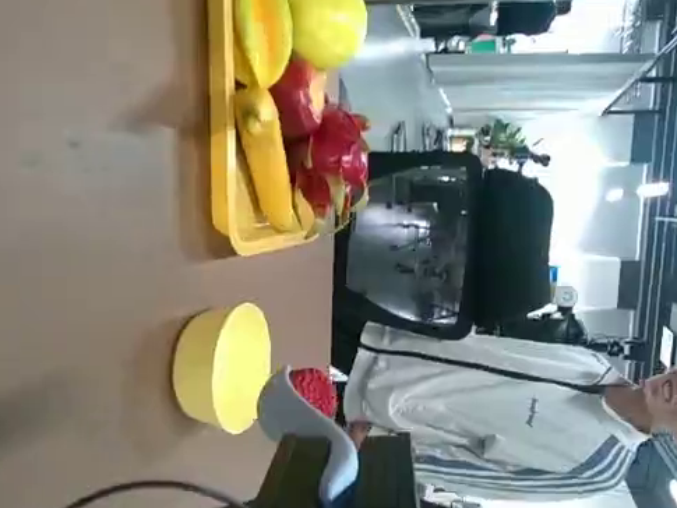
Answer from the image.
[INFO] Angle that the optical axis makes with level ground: 17°
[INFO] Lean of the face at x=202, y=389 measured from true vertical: 12°
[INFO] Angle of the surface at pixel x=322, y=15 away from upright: 40°
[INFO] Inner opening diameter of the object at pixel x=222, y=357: 0.109 meters
